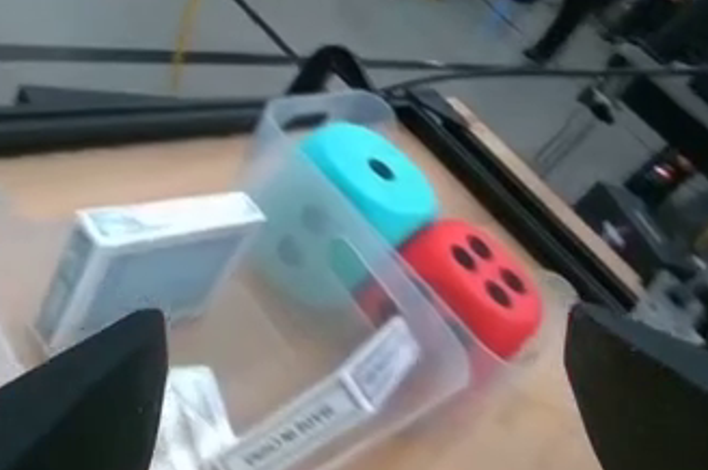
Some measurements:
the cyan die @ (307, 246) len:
108 millimetres
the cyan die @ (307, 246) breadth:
66 millimetres
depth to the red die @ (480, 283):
360 millimetres
